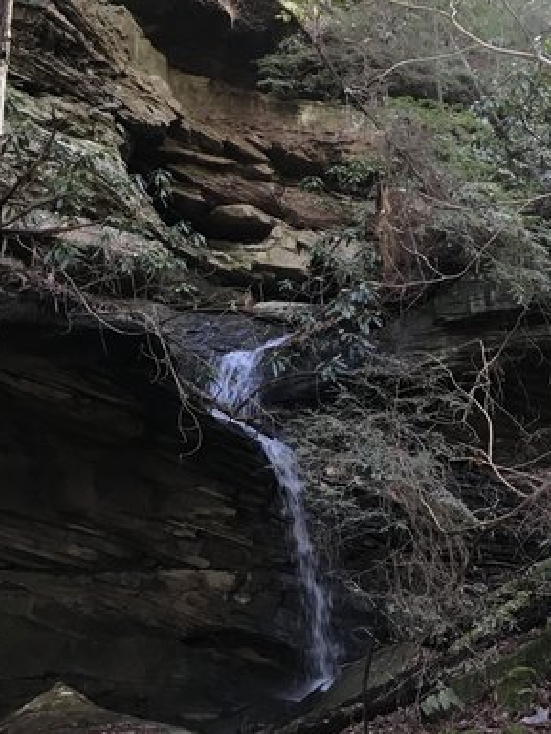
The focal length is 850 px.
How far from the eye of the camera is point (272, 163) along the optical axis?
14.0 metres

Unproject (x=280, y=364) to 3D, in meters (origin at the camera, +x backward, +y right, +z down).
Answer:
(-8.80, 0.05, -0.03)

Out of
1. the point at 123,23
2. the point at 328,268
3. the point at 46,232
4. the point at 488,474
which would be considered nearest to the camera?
the point at 46,232

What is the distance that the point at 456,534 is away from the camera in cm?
571

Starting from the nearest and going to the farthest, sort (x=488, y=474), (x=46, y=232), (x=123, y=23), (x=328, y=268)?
1. (x=46, y=232)
2. (x=488, y=474)
3. (x=328, y=268)
4. (x=123, y=23)

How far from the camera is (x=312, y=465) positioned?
7.28 m

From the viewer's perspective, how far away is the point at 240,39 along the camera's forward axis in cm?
1358

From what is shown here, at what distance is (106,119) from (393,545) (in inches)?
278

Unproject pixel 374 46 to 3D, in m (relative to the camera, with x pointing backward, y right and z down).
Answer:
(-11.09, 1.32, -4.28)

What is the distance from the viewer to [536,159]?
9341 millimetres

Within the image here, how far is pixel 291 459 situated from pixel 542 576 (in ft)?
11.5

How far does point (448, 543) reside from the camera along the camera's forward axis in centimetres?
575

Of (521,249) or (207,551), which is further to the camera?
(207,551)

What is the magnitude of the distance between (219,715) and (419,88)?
9720mm

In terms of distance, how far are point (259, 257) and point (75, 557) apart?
5.12 metres

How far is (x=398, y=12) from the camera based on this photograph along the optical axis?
1148cm

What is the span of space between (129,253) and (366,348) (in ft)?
8.59

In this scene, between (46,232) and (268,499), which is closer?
(46,232)

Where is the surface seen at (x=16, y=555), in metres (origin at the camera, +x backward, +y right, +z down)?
(-10.09, -3.04, 2.20)

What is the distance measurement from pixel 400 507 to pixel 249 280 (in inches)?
263

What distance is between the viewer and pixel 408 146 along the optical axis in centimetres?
931

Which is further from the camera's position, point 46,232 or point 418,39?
point 418,39

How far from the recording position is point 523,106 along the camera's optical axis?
9.41m
